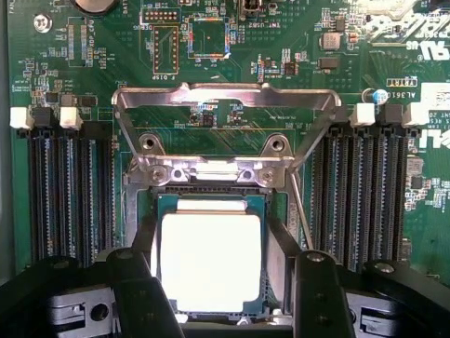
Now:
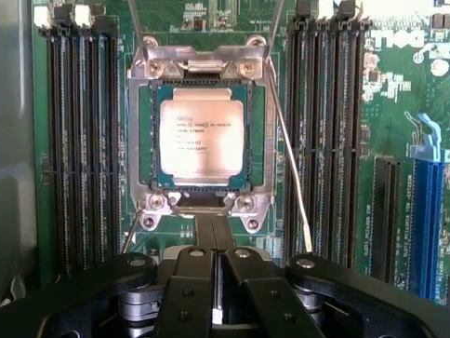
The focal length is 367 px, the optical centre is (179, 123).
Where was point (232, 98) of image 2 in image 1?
[248, 210]
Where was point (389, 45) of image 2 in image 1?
[436, 145]
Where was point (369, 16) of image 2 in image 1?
[417, 122]
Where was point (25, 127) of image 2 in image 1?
[3, 238]
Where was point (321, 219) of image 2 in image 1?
out of view
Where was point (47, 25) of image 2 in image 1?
[27, 127]
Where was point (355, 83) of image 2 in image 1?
[395, 192]
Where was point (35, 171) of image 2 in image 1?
hidden
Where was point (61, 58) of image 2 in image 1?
[45, 158]
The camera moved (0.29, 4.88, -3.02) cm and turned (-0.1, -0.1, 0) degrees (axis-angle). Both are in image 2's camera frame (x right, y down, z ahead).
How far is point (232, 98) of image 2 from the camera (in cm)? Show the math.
Same point in image 1: (248, 210)
Lens distortion: small
With the camera's turn undone = (248, 210) rotated by (0.1, 0.1, 0) degrees = (249, 209)
Disparity in y = 209 − 98 = 111 px
Pixels from centre = 209 − 123 = 86 px
Depth = (focal length × move down − pixels from centre × move ahead) ÷ disparity = (367 × 4.88 − 86 × (-3.02)) ÷ 111 = (1790.96 − (-259.72)) ÷ 111 = 2050.68 ÷ 111 = 18.5 cm
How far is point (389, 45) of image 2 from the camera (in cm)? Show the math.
Same point in image 1: (436, 145)
Lens distortion: small
With the camera's turn undone = (436, 145) rotated by (0.1, 0.1, 0) degrees = (437, 144)
Disparity in y = 144 − 45 = 99 px
Pixels from centre = 144 − 123 = 21 px
Depth = (focal length × move down − pixels from centre × move ahead) ÷ disparity = (367 × 4.88 − 21 × (-3.02)) ÷ 99 = (1790.96 − (-63.42)) ÷ 99 = 1854.38 ÷ 99 = 18.7 cm
